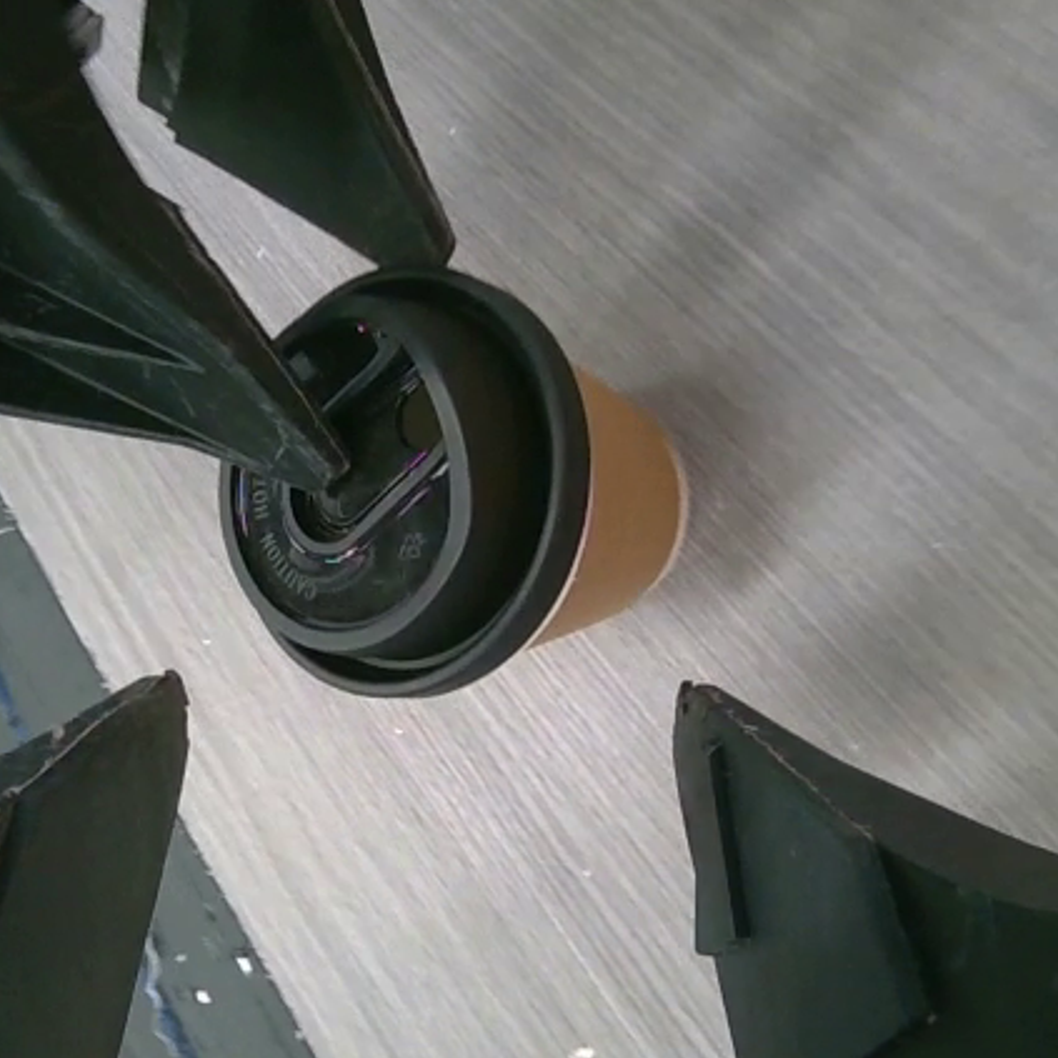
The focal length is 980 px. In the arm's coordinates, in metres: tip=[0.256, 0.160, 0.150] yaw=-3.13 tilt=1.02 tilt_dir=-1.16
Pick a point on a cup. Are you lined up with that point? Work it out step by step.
Cup: pixel (506, 511)
Spot straight below the gripper: (696, 666)
Offset right in the picture: about -0.003 m
Offset up in the picture: about 0.032 m
Picture right, in the arm's axes = (cos(yaw), sin(yaw)) = (cos(-3.13), sin(-3.13)) = (-1.000, -0.012)
Picture up, in the arm's axes = (-sin(yaw), cos(yaw)) = (0.012, -1.000)
Move = offset right * picture right + offset up * picture up = -0.003 * (-1.000, -0.012) + 0.032 * (0.012, -1.000) = (0.003, -0.032) m
New position = tip + move = (0.256, 0.160) + (0.003, -0.032) = (0.259, 0.128) m
Length of the move = sqrt(0.003^2 + (-0.032)^2) = 0.032 m
Lined up (within 0.02 m)? 0.032 >= 0.02, so no
